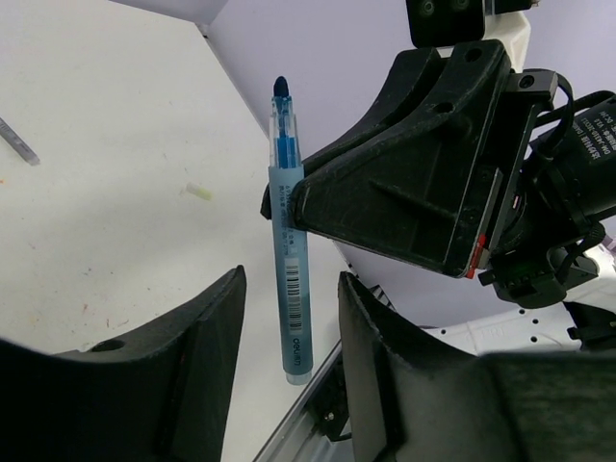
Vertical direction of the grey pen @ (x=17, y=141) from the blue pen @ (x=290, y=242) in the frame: up
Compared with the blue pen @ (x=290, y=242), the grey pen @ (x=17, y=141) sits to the left in the photo.
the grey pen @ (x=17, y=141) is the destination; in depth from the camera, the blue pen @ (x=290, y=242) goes farther
